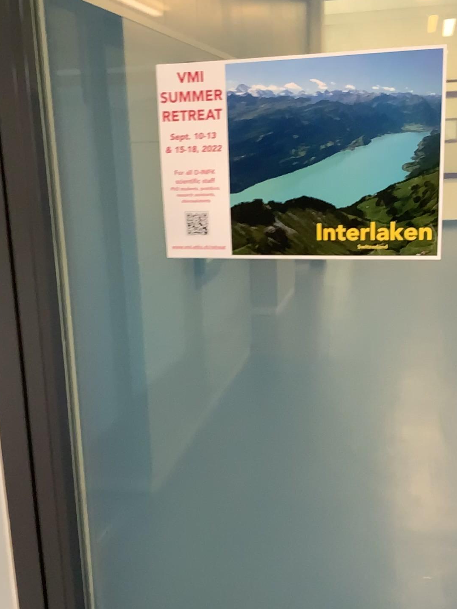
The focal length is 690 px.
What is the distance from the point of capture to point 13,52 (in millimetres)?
1033

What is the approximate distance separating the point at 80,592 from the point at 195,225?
28.0 inches

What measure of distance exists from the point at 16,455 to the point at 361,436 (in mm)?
2736

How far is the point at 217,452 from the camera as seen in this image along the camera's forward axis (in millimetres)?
3575

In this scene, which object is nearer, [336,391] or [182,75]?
[182,75]

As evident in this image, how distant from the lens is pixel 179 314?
353cm

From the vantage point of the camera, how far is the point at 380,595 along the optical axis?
7.96 ft

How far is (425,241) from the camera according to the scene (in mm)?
979

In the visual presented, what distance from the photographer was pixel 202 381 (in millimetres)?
3943

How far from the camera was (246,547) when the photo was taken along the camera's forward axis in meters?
2.73

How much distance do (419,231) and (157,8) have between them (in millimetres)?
2527

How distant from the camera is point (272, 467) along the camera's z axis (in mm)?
3378

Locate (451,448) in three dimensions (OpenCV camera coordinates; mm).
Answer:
(1133, 733, 3514)

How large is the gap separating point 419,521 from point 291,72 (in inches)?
93.1

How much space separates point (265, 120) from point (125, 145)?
1.94 metres

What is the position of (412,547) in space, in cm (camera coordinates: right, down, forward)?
(72, 94, 270)

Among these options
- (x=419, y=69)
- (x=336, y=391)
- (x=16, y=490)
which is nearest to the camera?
(x=419, y=69)

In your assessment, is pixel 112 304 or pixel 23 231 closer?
pixel 23 231

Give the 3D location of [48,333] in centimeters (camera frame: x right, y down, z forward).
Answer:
(-31, 5, 118)

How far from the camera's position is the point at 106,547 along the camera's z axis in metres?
2.80

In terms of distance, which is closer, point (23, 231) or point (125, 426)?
point (23, 231)

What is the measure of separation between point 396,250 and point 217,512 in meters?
2.24

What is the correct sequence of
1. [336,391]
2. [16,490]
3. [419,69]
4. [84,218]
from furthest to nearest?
[336,391] → [84,218] → [16,490] → [419,69]
